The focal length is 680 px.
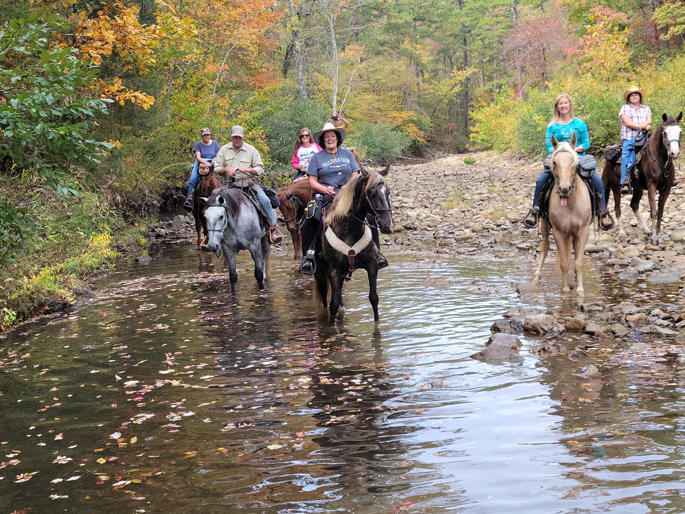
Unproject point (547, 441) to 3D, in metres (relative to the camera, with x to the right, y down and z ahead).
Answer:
(1.54, 1.39, 5.12)

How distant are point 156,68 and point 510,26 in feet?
172

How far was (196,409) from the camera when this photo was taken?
6.65 metres

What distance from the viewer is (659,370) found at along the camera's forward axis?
6364 millimetres

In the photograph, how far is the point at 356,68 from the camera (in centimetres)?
4790

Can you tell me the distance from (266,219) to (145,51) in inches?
199

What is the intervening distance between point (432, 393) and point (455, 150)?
215 feet

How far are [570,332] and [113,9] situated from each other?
45.4 ft

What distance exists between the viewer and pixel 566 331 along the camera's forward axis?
8.09 m

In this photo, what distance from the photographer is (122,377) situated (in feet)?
26.0

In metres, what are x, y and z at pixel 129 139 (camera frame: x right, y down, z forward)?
(-5.51, -3.06, 18.01)

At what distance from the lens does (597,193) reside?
10.9 metres

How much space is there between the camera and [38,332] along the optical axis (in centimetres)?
1052

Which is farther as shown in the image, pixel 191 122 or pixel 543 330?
pixel 191 122

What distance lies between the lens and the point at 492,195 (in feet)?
81.2

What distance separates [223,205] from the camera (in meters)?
12.6

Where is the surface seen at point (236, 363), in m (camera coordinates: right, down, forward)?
(-1.23, 1.24, 8.14)

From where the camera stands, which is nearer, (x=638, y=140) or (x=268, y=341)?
(x=268, y=341)

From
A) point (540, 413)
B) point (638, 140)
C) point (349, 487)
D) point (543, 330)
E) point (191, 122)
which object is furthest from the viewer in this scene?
point (191, 122)

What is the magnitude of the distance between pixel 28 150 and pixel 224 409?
4.99 meters

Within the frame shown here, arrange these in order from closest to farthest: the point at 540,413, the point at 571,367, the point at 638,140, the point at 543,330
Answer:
the point at 540,413
the point at 571,367
the point at 543,330
the point at 638,140

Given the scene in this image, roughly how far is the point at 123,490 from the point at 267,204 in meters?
9.14

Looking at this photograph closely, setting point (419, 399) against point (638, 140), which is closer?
point (419, 399)
